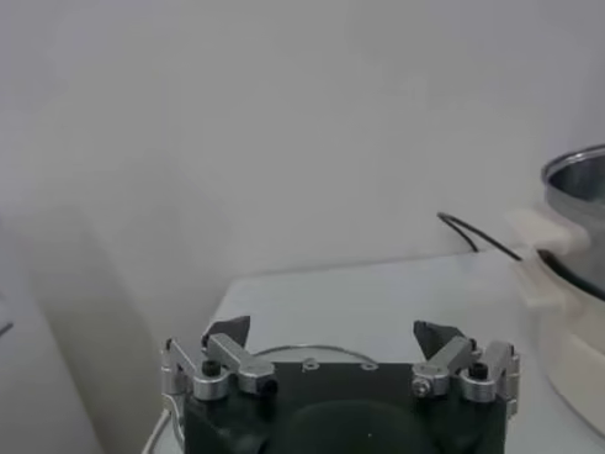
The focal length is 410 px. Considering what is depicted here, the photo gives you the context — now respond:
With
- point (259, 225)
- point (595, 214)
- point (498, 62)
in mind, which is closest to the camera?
point (595, 214)

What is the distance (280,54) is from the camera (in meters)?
0.63

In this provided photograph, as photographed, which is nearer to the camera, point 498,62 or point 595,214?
point 595,214

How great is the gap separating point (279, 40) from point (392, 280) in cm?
42.4

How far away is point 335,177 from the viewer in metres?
0.70

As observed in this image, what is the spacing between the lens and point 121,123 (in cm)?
69.3

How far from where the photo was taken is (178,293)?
80.1 centimetres

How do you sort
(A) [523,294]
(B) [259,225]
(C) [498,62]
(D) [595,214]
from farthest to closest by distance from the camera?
(B) [259,225] > (C) [498,62] > (A) [523,294] > (D) [595,214]

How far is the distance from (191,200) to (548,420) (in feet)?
1.99

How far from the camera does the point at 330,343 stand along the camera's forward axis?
54.9 cm

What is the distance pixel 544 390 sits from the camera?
1.377 feet

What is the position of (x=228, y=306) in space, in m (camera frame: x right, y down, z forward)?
(-0.125, 0.134, 0.687)

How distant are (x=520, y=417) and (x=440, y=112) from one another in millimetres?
446

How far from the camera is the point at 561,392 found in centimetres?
40.0

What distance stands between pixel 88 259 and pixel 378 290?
1.827ft

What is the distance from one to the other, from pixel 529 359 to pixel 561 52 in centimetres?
45.0

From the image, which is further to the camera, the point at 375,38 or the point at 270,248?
the point at 270,248

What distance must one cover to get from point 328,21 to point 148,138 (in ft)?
1.16

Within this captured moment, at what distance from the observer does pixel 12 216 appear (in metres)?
0.77

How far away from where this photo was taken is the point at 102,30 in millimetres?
639

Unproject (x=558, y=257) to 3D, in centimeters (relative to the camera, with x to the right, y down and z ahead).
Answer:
(23.3, 2.7, 36.1)

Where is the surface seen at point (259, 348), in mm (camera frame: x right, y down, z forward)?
(-60, 169, 565)
